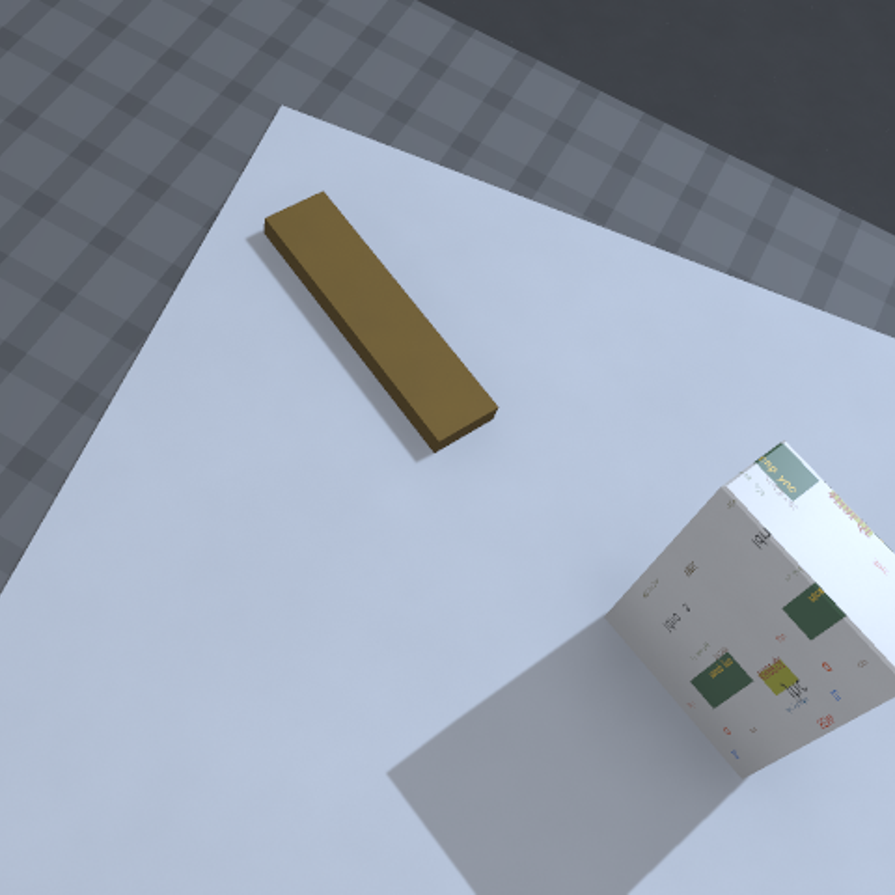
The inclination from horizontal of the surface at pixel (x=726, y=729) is 90°.
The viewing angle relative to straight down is 30°.
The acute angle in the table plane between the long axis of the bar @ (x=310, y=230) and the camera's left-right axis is 53°.
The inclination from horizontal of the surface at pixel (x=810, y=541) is 0°.
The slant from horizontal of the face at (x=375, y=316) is 0°.
